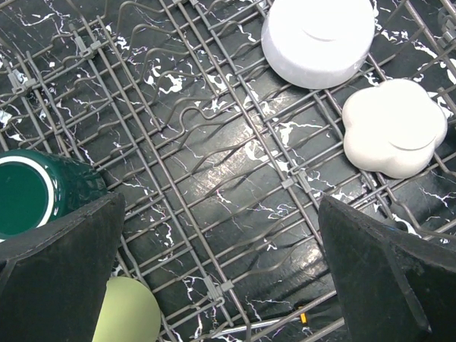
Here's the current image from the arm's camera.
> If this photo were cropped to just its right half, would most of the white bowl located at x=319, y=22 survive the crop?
yes
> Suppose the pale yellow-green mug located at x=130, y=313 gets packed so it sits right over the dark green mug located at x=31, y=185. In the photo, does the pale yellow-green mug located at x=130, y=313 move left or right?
left
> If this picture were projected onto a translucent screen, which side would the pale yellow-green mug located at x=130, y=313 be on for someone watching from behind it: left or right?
right
